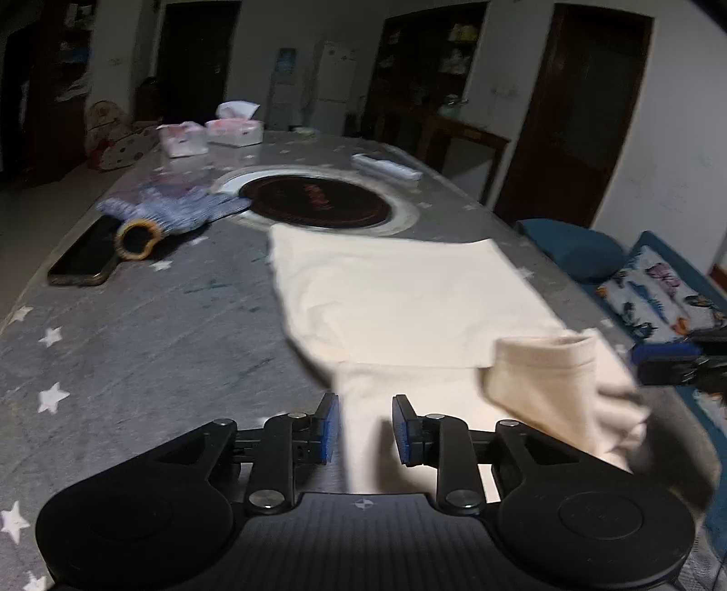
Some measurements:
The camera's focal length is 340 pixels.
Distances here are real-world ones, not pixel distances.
> How far is point x=330, y=95 from point x=107, y=253?
about 4.534m
> From the camera, how far is the cream garment seen at x=400, y=299? Not visible? Then just say "N/A".
about 0.293m
